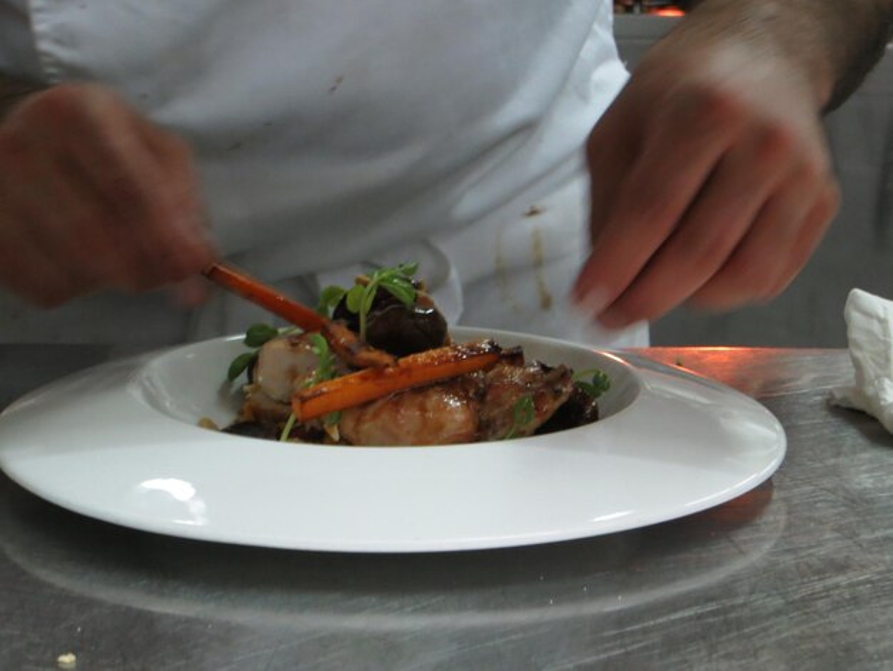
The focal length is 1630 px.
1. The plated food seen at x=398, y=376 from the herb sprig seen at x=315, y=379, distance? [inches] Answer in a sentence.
In the real scene, the plated food seen at x=398, y=376 and the herb sprig seen at x=315, y=379 are separated by 1.4 in, point to point.
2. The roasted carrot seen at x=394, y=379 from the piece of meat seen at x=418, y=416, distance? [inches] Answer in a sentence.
In the real scene, the roasted carrot seen at x=394, y=379 and the piece of meat seen at x=418, y=416 are separated by 0.7 in, point to point.
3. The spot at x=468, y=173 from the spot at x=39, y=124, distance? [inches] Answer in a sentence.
In the real scene, the spot at x=468, y=173 and the spot at x=39, y=124 are separated by 9.5 in, point to point.
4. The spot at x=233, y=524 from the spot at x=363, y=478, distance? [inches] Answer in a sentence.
In the real scene, the spot at x=233, y=524 and the spot at x=363, y=478 are separated by 1.9 in, point to point.
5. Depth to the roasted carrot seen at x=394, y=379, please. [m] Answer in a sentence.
From the lens, the roasted carrot seen at x=394, y=379 is about 0.598 m away.
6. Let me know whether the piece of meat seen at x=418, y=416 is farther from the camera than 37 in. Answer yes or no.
No.
